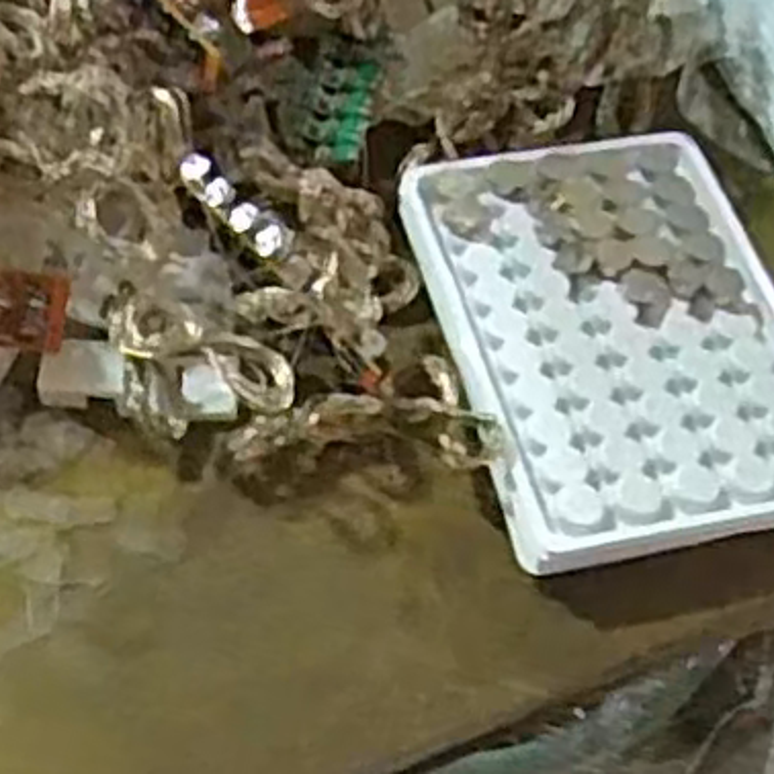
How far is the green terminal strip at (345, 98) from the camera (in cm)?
38.5
